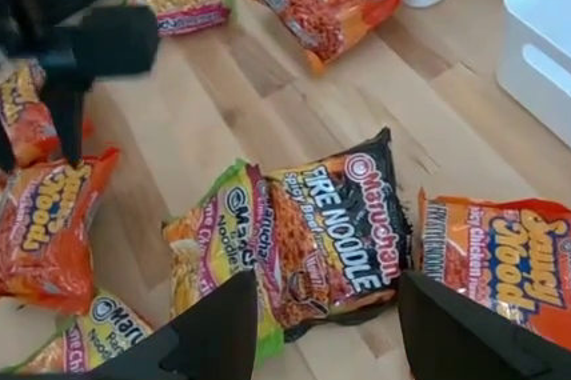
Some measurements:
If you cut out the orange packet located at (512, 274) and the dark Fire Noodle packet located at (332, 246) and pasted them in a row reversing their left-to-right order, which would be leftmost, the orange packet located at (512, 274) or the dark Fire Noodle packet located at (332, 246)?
the orange packet
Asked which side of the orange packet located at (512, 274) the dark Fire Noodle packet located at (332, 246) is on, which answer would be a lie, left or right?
right
